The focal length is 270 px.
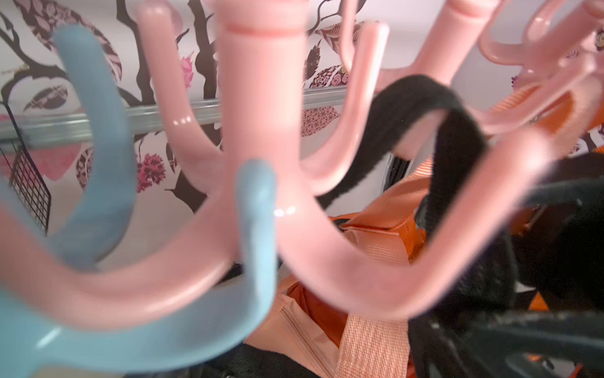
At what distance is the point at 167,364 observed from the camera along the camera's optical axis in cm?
6.4

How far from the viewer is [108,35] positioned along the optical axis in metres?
0.342

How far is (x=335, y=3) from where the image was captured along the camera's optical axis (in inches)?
18.72

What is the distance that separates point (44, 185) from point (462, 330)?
53.3 centimetres

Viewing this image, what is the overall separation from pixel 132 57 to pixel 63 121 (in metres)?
0.117

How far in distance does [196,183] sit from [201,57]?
0.409 meters

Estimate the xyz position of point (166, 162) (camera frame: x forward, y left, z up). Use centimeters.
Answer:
(49.5, 24.5, 4.5)

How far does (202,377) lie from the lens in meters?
0.222

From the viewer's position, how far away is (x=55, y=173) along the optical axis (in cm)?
40.7

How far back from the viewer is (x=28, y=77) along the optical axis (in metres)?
0.327

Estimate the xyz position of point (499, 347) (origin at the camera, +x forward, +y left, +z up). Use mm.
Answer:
(81, -57, -42)

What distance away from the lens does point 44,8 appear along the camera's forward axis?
0.981 ft

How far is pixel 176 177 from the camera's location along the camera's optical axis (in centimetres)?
52.4

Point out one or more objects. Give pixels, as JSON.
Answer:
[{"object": "pink hook", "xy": [261, 107]}, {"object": "blue hook", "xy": [95, 191]}]
